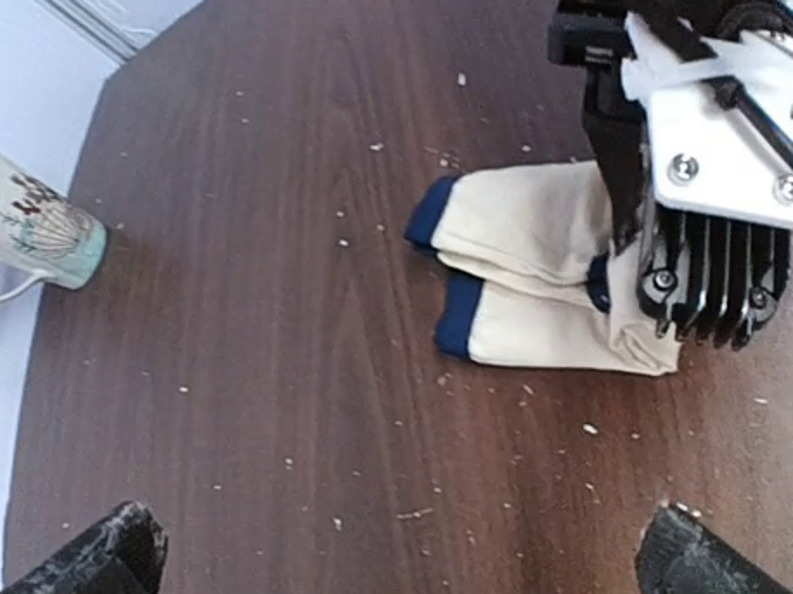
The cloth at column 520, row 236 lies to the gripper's right.
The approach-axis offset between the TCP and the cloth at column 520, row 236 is 180 mm.
